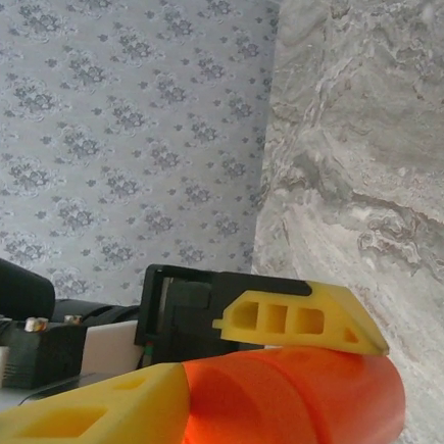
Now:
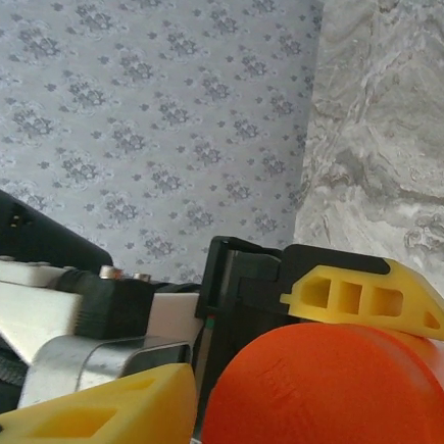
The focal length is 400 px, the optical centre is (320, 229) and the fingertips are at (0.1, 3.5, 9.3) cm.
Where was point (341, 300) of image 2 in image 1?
[268, 321]
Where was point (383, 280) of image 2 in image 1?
[306, 301]
